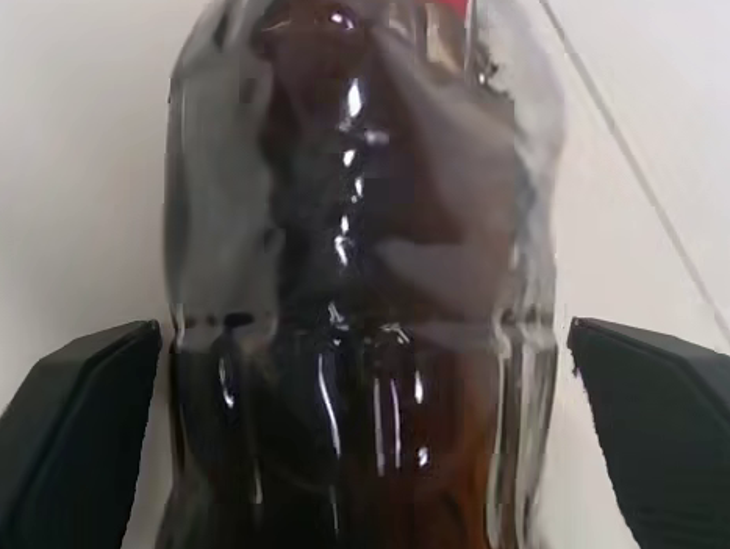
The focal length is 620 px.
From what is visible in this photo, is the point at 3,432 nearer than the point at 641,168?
Yes

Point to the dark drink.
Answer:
(346, 418)

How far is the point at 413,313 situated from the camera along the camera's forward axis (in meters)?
0.076

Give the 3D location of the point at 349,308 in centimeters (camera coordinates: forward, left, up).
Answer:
(7.4, 0.2, -0.4)

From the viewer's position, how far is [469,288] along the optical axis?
8.3cm

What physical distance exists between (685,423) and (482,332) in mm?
26

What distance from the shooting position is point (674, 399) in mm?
78

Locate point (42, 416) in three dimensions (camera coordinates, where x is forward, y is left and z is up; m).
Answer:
(0.064, 0.035, -0.016)

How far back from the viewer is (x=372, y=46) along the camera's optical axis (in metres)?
0.077

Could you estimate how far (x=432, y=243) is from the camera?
8.0 centimetres

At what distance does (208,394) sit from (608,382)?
5.8cm

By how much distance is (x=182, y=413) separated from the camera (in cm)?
8.2

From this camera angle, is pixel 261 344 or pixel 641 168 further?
pixel 641 168

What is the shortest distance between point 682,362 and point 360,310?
40mm

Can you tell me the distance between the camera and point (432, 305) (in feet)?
0.256

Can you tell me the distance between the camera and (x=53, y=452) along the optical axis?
0.062 metres

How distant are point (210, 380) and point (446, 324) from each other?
0.102 ft

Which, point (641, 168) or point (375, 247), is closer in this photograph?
point (375, 247)
